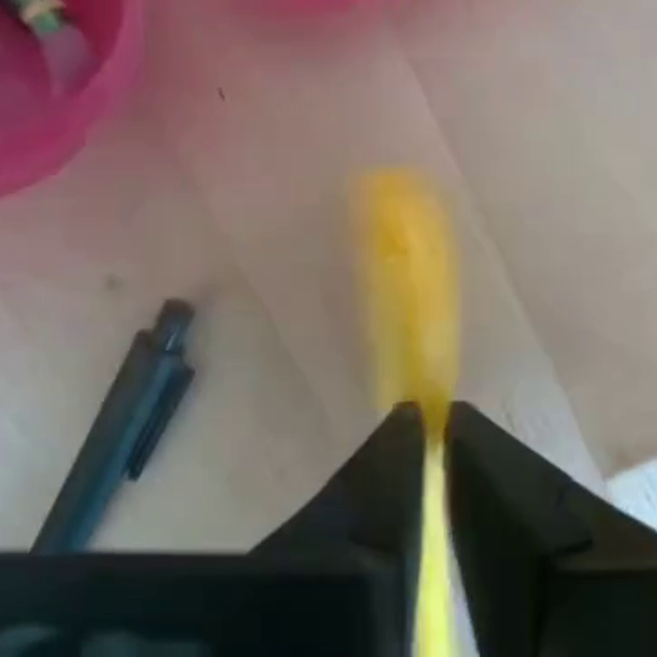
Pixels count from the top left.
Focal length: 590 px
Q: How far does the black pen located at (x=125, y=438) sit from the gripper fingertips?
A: 2.6 inches.
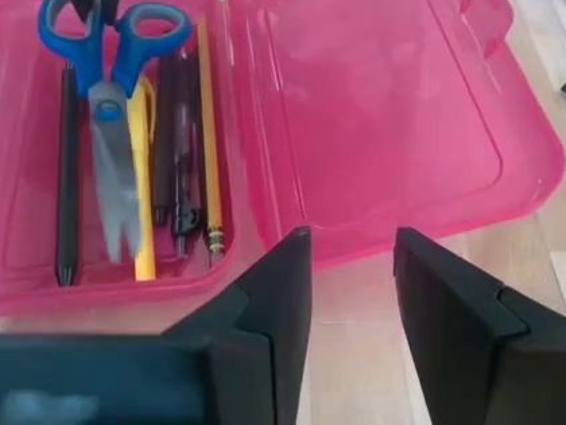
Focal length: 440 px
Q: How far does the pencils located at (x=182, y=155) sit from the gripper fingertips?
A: 6.3 inches.
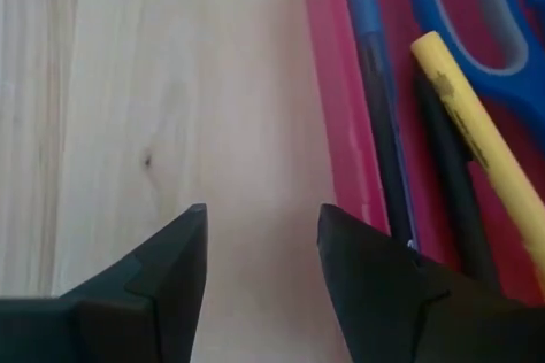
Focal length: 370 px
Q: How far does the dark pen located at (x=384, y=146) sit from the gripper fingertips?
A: 1.7 inches.
